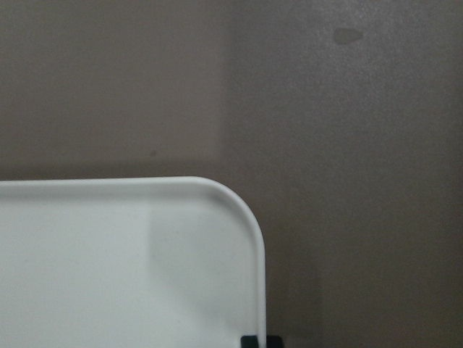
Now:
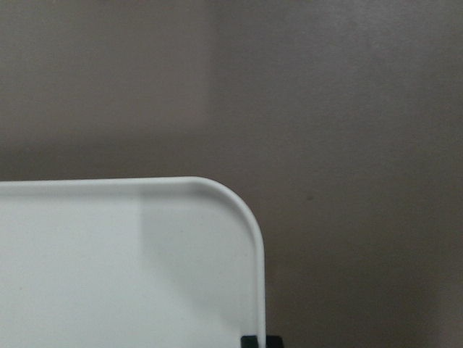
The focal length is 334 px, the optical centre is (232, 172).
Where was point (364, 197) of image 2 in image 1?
[213, 158]
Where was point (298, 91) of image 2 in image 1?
[158, 34]
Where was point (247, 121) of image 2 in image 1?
[103, 64]
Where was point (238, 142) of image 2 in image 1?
[91, 87]
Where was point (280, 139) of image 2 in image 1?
[134, 87]
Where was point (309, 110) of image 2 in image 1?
[168, 56]
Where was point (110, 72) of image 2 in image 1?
out of view
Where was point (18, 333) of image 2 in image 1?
out of view
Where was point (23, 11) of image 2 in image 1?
out of view
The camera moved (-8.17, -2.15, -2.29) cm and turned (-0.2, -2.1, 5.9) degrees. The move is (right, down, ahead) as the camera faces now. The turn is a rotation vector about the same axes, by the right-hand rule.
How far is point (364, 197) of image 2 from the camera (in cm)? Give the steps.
Same point in image 1: (213, 158)
Lens distortion: small
Corrected for the turn = (213, 158) rotated by (0.2, 2.1, -5.9) degrees = (224, 158)
Parallax in x = 224 - 364 = -140 px
Pixels from centre = 224 - 232 = -8 px
Depth = (focal length × move right - pixels from centre × move ahead) / parallax = (334 × (-8.17) - (-8) × (-2.29)) / (-140) = (-2728.78 - 18.32) / (-140) = -2747.1 / (-140) = 19.6 cm
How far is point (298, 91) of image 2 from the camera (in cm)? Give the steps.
Same point in image 1: (158, 34)
Lens distortion: small
Corrected for the turn = (158, 34) rotated by (0.2, 2.1, -5.9) degrees = (157, 41)
Parallax in x = 157 - 298 = -141 px
Pixels from centre = 157 - 232 = -75 px
Depth = (focal length × move right - pixels from centre × move ahead) / parallax = (334 × (-8.17) - (-75) × (-2.29)) / (-141) = (-2728.78 - 171.75) / (-141) = -2900.53 / (-141) = 20.6 cm
